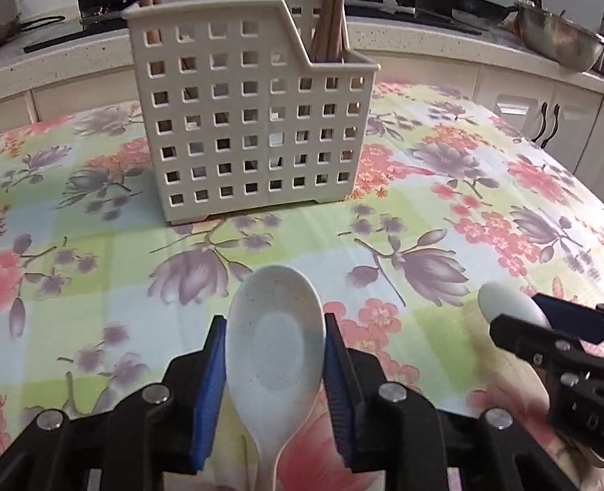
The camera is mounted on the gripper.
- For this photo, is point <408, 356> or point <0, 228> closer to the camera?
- Point <408, 356>.
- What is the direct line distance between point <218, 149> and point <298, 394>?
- 16 cm.
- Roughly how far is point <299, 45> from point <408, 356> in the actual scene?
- 18 cm.
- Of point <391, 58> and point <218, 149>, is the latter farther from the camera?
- Nope.
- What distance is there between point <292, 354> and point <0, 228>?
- 28 cm.
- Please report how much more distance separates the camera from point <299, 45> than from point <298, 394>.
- 6 cm.
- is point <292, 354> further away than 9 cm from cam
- Yep.
